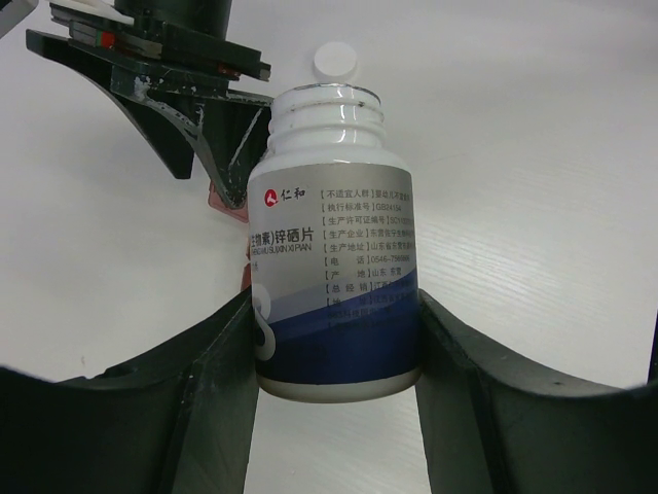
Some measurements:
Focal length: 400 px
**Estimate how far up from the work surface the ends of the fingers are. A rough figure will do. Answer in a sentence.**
The drop is 150 mm.

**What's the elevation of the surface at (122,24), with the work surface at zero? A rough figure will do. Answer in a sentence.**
It's 168 mm up.

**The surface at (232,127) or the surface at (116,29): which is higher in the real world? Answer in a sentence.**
It's the surface at (116,29).

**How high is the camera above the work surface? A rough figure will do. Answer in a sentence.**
The camera is at 298 mm.

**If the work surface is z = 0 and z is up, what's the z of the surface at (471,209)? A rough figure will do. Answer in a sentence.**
It's 0 mm up.

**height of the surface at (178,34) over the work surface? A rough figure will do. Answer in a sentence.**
Its height is 160 mm.

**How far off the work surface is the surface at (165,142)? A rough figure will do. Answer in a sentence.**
Its height is 66 mm.

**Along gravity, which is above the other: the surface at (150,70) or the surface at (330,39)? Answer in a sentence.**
It's the surface at (150,70).

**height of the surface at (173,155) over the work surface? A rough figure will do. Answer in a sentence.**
It's 54 mm up.

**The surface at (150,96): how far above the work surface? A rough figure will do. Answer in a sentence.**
Its height is 155 mm.

